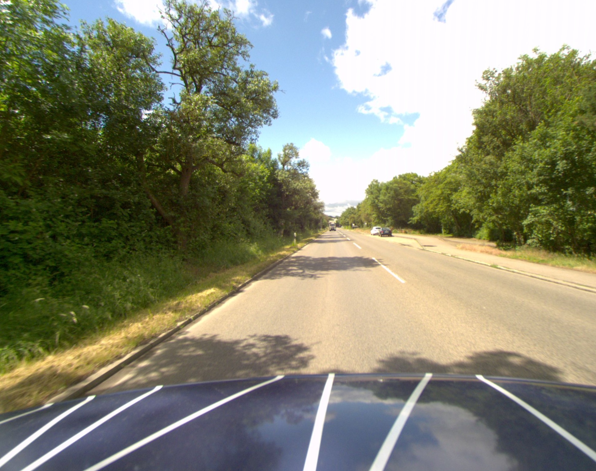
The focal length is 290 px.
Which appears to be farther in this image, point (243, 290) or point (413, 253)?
point (413, 253)

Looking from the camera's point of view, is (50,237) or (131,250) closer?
(50,237)

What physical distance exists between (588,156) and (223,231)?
1548 cm

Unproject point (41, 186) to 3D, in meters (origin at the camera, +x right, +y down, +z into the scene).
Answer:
(-6.50, -1.26, 8.27)

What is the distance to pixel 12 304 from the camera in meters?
5.67

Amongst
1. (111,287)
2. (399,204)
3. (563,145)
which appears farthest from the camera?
(399,204)

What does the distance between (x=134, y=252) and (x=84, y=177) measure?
245 cm

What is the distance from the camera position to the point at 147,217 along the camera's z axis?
10281mm

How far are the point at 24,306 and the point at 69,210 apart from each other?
10.2 feet

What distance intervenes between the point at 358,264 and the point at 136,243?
7.90 m

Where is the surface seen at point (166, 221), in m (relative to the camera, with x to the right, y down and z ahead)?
(-4.76, -0.53, 11.39)

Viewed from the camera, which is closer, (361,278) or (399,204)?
(361,278)

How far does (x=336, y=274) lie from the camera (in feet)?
31.1

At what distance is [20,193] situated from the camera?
8080 millimetres

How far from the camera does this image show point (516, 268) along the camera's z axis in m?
9.82

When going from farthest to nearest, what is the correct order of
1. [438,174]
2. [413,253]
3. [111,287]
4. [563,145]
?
[438,174] → [413,253] → [563,145] → [111,287]

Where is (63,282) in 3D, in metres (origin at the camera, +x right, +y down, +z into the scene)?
(-5.04, 1.03, 7.01)

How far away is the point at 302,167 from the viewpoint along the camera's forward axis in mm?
30968

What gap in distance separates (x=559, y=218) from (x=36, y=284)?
18.6 meters

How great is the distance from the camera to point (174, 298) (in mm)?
8151

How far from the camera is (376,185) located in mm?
61877

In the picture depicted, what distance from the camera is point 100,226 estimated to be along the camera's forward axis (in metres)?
8.64

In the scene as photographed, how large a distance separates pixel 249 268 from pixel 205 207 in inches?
118
